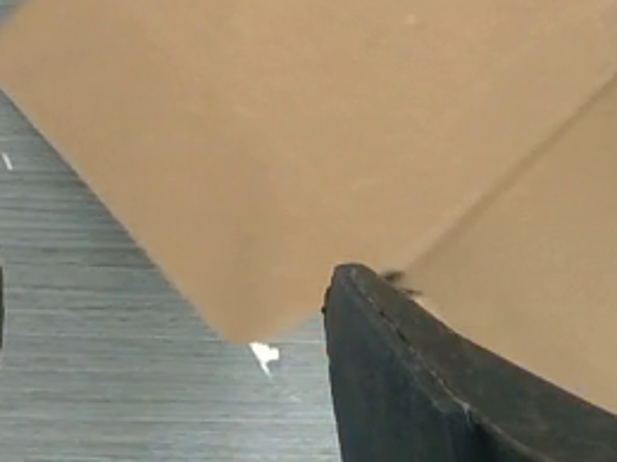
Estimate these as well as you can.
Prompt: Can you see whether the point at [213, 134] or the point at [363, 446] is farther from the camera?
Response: the point at [213, 134]

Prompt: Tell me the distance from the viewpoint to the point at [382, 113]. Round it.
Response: 14 in

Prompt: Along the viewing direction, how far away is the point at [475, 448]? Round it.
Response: 3 in

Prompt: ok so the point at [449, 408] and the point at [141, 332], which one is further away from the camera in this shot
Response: the point at [141, 332]

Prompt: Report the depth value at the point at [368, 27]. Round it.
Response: 14 in

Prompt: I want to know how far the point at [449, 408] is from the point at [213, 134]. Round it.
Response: 10 in

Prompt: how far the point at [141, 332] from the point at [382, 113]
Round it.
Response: 5 in

